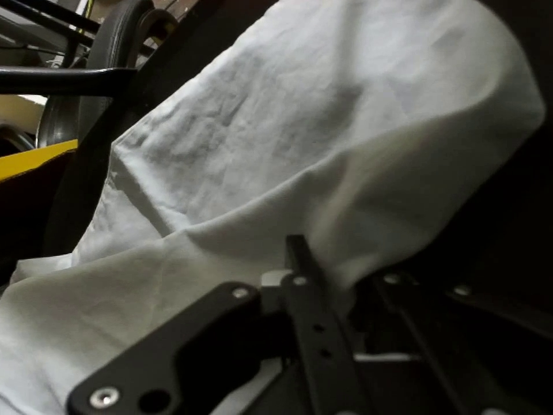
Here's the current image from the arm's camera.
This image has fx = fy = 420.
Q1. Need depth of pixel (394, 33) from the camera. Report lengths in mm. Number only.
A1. 165

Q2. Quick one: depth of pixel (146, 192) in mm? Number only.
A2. 241

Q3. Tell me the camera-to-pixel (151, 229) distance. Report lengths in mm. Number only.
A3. 243

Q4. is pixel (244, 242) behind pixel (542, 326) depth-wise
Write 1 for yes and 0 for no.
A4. 1

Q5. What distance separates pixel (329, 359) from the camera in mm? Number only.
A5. 87

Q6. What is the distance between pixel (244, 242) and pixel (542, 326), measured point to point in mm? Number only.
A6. 113

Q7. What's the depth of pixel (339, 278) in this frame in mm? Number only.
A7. 144

